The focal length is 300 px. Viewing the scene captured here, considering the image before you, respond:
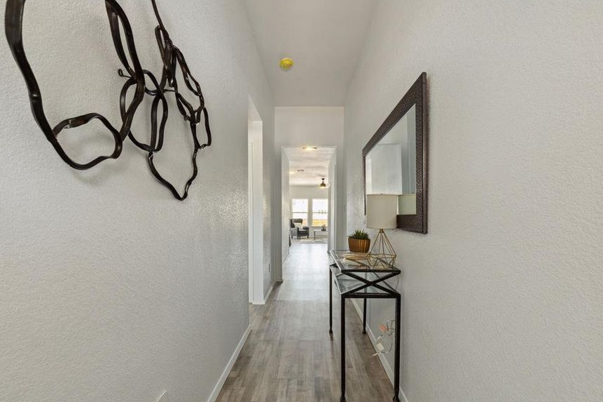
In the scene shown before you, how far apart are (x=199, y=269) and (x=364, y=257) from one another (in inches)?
44.0

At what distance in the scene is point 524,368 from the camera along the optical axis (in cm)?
78

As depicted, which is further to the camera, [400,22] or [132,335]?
[400,22]

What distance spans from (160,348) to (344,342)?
1078 mm

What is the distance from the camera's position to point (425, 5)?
147 centimetres

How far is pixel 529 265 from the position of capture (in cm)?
76

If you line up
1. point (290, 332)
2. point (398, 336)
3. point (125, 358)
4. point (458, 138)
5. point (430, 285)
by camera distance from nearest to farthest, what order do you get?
point (125, 358), point (458, 138), point (430, 285), point (398, 336), point (290, 332)

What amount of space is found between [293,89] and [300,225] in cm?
998

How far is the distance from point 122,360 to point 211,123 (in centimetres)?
123

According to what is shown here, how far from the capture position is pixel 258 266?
3636mm

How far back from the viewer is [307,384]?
6.56ft

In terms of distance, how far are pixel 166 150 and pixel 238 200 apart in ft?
3.81

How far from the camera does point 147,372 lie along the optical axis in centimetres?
108

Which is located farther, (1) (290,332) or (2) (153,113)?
(1) (290,332)

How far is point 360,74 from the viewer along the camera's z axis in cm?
325

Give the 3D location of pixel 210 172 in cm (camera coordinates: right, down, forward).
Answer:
(-52, -16, 173)

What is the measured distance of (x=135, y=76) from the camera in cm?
96

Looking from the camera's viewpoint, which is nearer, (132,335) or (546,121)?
(546,121)

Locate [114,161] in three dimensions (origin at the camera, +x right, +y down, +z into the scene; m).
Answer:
(-0.56, -0.12, 0.91)

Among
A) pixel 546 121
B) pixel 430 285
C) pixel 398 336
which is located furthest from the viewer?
pixel 398 336

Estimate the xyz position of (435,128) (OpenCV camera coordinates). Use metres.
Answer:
(0.59, -0.32, 1.34)

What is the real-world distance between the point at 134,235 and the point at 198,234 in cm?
55

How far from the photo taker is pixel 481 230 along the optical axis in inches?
38.2
